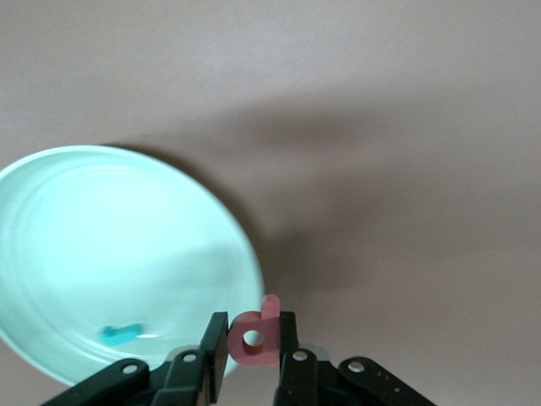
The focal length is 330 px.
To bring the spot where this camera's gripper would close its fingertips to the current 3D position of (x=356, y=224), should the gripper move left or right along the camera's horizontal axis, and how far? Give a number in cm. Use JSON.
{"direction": "right", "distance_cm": 6.7}

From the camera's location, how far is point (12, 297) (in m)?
0.23

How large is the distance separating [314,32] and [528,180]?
0.16 metres

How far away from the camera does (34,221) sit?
220 millimetres

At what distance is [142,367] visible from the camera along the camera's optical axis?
0.11m

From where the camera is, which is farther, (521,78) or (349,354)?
(349,354)

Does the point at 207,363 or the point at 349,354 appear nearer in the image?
the point at 207,363

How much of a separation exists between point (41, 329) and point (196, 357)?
196 mm

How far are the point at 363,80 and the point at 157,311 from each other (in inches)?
8.47

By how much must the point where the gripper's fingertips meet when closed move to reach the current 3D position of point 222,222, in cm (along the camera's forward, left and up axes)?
(4.3, 2.1, 5.3)

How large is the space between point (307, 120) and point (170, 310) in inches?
6.69

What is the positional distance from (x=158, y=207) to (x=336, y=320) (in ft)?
0.51

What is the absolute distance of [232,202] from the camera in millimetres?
220

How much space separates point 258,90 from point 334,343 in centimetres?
19.6

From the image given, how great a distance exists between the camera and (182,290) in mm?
239

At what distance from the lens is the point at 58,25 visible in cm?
18.8

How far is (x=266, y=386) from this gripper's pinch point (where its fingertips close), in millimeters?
141

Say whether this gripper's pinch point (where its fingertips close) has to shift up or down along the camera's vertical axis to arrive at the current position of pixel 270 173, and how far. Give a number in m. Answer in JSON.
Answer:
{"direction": "up", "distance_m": 0.084}

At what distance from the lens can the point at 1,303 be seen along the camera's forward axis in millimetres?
229

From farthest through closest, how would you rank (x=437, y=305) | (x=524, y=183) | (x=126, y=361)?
(x=437, y=305)
(x=524, y=183)
(x=126, y=361)

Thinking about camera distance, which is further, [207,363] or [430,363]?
[430,363]

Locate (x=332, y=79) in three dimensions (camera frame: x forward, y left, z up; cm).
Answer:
(19.2, -3.5, 7.5)

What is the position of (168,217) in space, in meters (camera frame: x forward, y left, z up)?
(0.220, 0.070, -0.007)

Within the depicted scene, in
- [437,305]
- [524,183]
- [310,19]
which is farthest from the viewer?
[437,305]

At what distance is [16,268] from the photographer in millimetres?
228

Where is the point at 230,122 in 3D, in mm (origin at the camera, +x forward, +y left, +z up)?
(202, 26, 52)

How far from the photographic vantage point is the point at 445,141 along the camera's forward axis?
0.20 m
